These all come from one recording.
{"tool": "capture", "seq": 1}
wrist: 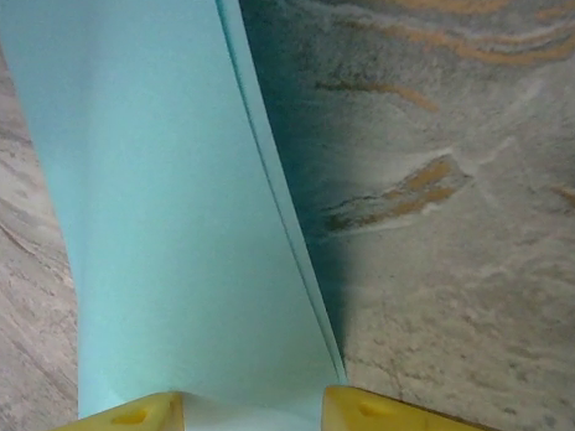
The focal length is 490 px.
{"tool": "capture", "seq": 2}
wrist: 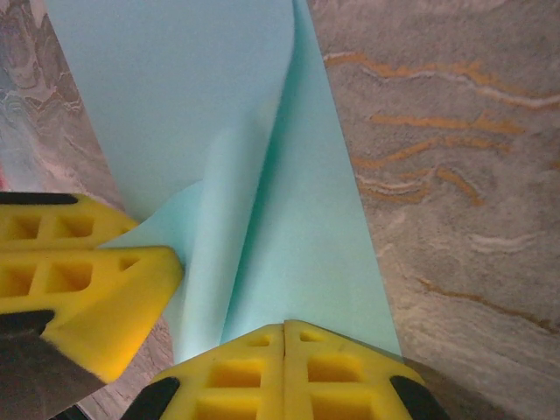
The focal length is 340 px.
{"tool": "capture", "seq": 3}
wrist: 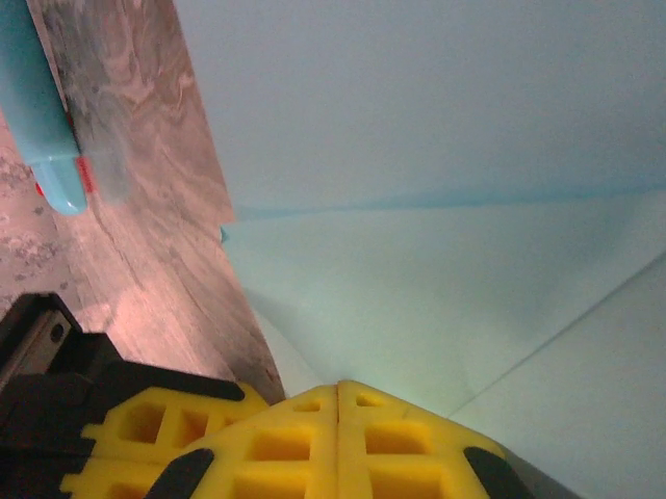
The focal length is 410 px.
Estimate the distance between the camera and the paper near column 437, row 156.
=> 5.8cm
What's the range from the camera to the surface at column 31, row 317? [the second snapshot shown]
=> 7.9cm
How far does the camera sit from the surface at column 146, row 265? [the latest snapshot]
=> 21.4cm
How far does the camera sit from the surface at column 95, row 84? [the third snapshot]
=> 19.2cm
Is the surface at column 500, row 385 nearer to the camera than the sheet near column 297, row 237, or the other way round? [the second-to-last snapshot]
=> the surface at column 500, row 385
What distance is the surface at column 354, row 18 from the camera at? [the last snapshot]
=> 6.3cm
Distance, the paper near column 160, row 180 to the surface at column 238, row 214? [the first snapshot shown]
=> 1.9cm
